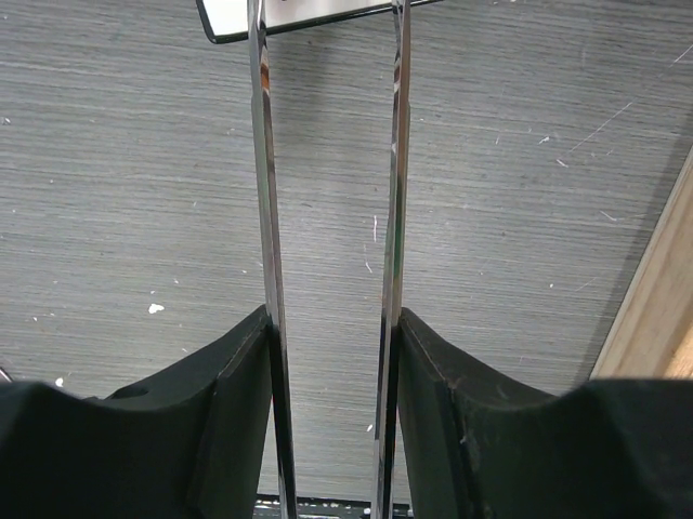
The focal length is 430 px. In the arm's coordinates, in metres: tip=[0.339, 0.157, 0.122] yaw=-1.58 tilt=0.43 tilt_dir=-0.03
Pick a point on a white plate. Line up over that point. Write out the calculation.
White plate: at (222, 27)
Spot straight below the gripper: (335, 214)
Error right in the picture ≈ -0.047 m
Error up in the picture ≈ 0.095 m
Picture right, in the arm's axes = (cos(yaw), sin(yaw)) = (cos(-1.58), sin(-1.58)) = (-0.009, -1.000)
Picture up, in the arm's axes = (-sin(yaw), cos(yaw)) = (1.000, -0.009)
Move = error right × picture right + error up × picture up = -0.047 × (-0.009, -1.000) + 0.095 × (1.000, -0.009) = (0.095, 0.046) m
New position = tip + move = (0.339, 0.157) + (0.095, 0.046) = (0.434, 0.203) m
Length of the move = √(0.095² + 0.046²) = 0.106 m
Lined up to begin with (within 0.02 m)? 0.106 ≥ 0.02, so no
